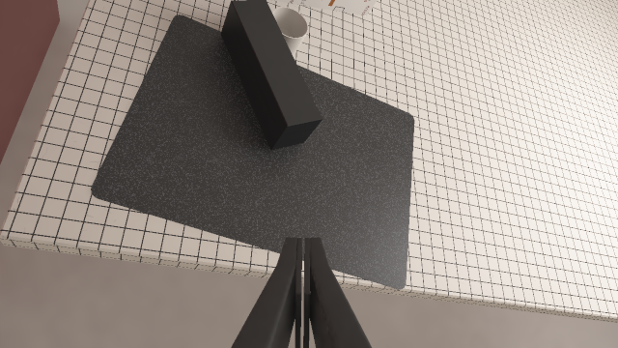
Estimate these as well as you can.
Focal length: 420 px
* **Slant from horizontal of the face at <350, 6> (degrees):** 90
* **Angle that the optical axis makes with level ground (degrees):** 56
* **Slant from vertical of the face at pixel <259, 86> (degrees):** 0
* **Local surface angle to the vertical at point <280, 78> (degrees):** 90
